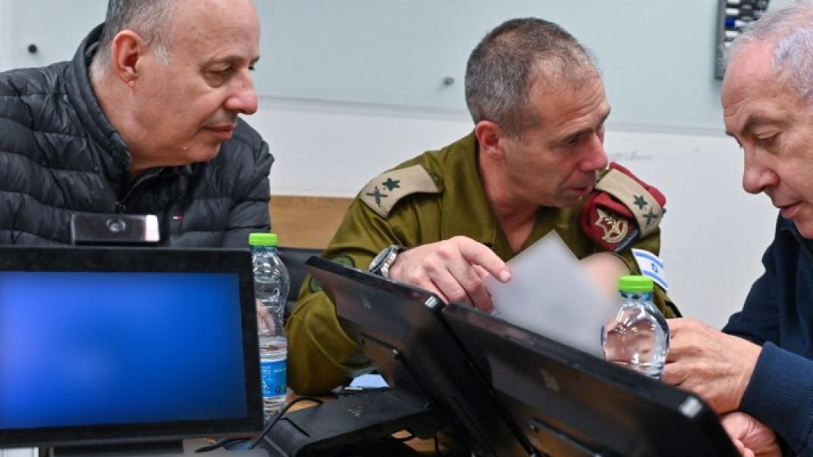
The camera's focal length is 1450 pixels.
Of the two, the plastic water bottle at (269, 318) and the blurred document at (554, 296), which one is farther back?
Depth comparison of the plastic water bottle at (269, 318) and the blurred document at (554, 296): the farther is the plastic water bottle.

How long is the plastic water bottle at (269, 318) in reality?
Based on the photo, the length of the plastic water bottle at (269, 318) is estimated at 0.22 m.

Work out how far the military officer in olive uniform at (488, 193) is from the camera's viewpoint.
The distance from the camera to the military officer in olive uniform at (488, 193) is 2.16 m.

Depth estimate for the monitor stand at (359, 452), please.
Measured from the camera, the monitor stand at (359, 452) is 1.50 m away.

